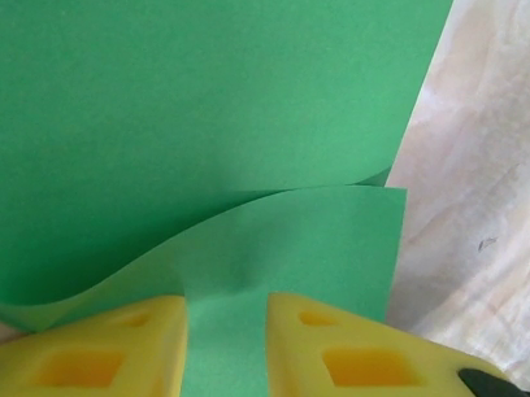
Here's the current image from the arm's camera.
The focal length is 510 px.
**Across and up/down, how far is the green paper near column 143, row 24 from where the TCP is pointing, in inches? No need to be exact. Use signs: + is right and up.**
(+0, +2)

